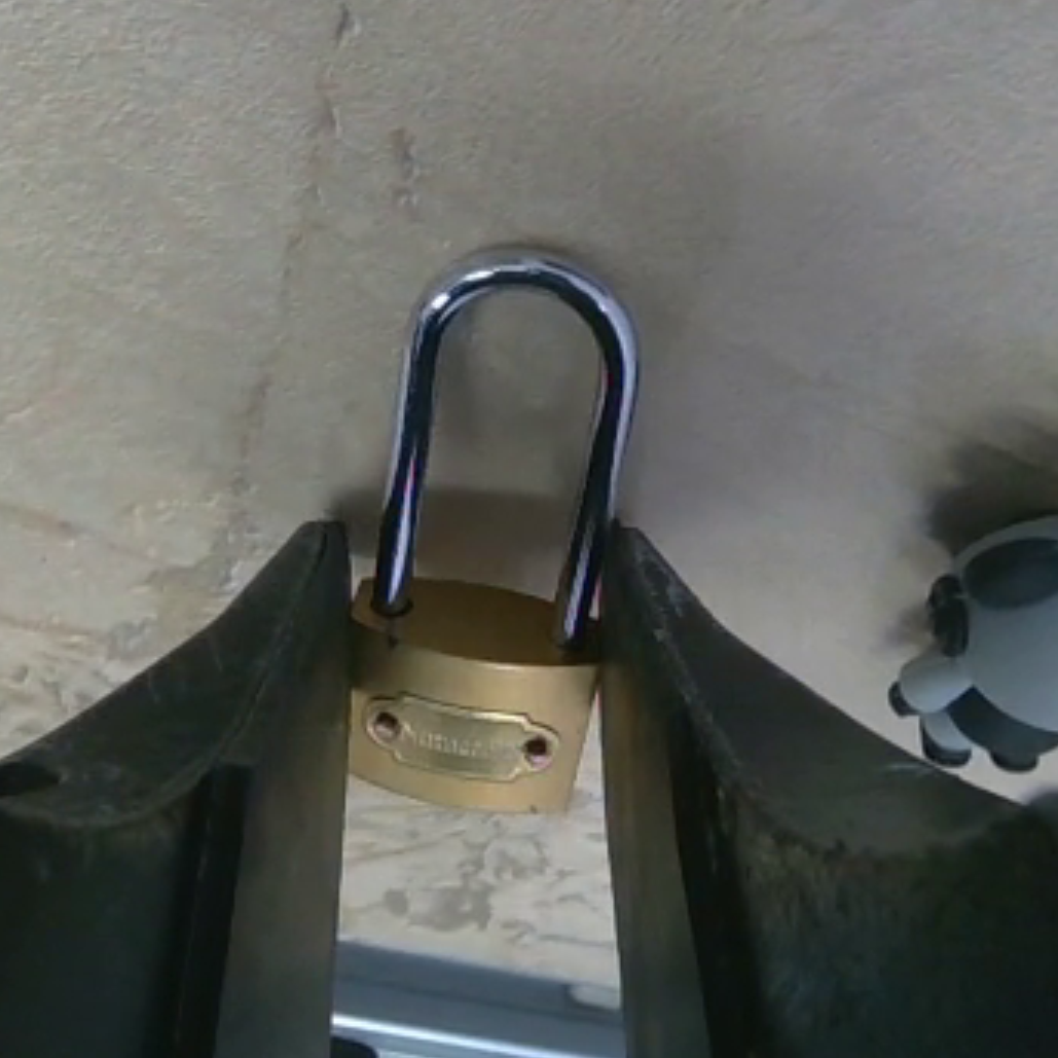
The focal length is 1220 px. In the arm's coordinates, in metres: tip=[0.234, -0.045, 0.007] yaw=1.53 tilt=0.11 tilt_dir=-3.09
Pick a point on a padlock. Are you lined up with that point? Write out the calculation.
Padlock: at (476, 677)
Spot straight below the gripper: (478, 550)
Error right in the image ≈ 0.000 m
Error up in the image ≈ 0.004 m
Image right, in the arm's axes = (cos(yaw), sin(yaw)) = (cos(1.53), sin(1.53)) = (0.041, 0.999)
Image up, in the arm's axes = (-sin(yaw), cos(yaw)) = (-0.999, 0.041)
Move = error right × image right + error up × image up = 0.000 × (0.041, 0.999) + 0.004 × (-0.999, 0.041) = (-0.004, 0.000) m
Target = tip + move = (0.234, -0.045) + (-0.004, 0.000) = (0.230, -0.045) m
Length of the move = √((-0.004)² + 0.000²) = 0.004 m
Lined up (within 0.02 m)? 0.004 < 0.02, so yes
